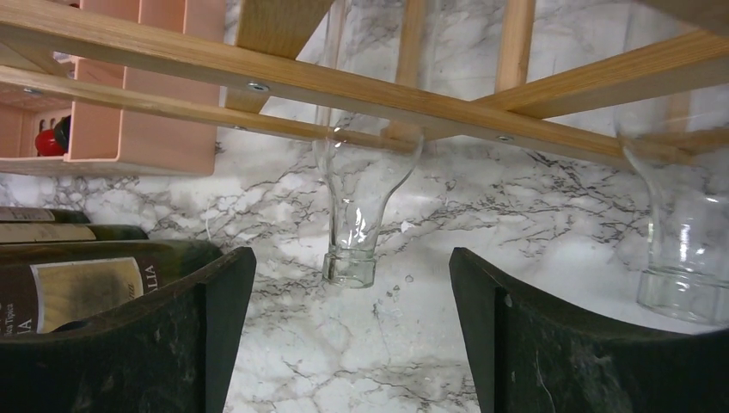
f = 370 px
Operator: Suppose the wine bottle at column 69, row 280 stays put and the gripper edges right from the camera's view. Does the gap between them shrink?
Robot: No.
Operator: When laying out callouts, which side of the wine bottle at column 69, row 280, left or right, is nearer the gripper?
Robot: Right.
